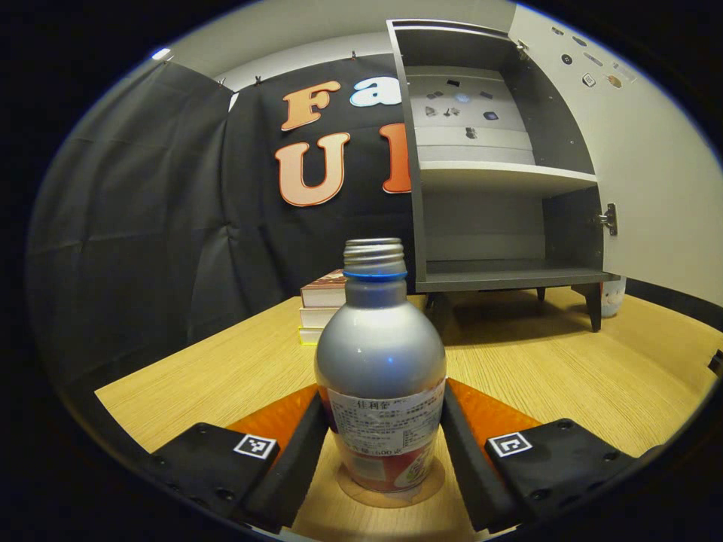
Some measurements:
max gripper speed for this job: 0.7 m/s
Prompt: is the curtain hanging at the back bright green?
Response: black

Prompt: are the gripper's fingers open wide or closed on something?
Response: closed on something

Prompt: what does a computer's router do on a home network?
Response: it passes data between the devices at home and the internet.

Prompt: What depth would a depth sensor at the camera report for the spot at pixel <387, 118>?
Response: 27.5 inches

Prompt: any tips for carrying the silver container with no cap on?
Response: keep it upright, grip gently

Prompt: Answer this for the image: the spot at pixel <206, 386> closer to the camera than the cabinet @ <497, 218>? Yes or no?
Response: Yes

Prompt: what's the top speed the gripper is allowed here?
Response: 0.7 m/s

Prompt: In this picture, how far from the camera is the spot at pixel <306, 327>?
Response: 17.0 inches

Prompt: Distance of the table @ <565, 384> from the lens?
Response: 7.5 inches

